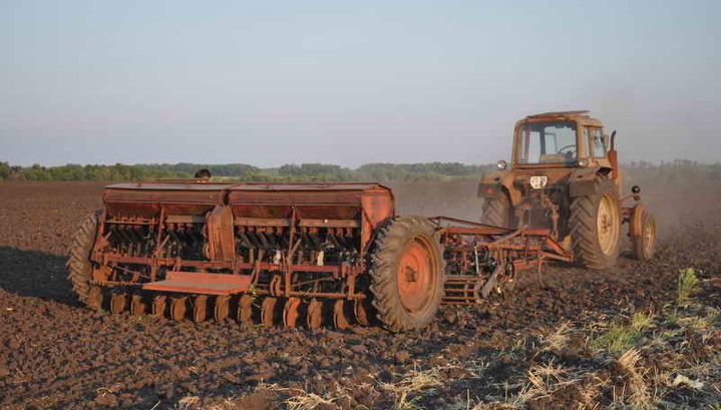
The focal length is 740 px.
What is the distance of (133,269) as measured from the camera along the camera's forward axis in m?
8.51

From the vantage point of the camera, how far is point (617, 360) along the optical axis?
193 inches

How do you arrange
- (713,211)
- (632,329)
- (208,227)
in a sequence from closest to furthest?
(632,329)
(208,227)
(713,211)

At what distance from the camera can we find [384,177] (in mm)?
39250

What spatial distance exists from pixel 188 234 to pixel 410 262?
2516mm

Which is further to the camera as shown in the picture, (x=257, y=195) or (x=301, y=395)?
(x=257, y=195)

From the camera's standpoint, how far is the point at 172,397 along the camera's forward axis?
4867mm

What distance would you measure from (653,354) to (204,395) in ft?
10.3

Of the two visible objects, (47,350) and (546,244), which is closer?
(47,350)

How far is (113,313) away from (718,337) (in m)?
5.95

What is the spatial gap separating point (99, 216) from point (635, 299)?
6.16 m

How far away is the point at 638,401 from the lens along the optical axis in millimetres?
4211

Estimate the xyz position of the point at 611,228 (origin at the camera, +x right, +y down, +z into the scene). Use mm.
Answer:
(3916, 360, 11508)

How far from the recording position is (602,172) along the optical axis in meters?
11.5

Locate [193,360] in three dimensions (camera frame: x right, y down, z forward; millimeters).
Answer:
(-1346, 1249, 5922)

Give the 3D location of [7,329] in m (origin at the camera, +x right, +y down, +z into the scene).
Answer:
(-3.46, 1.22, 7.23)

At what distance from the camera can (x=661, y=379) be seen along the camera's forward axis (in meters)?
4.63

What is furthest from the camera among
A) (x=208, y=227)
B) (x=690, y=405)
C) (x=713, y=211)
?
(x=713, y=211)

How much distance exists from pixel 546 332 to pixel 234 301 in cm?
321

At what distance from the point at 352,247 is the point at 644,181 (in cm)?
3031

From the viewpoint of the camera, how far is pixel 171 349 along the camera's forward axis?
635cm

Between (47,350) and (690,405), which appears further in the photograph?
(47,350)

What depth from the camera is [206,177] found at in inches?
390
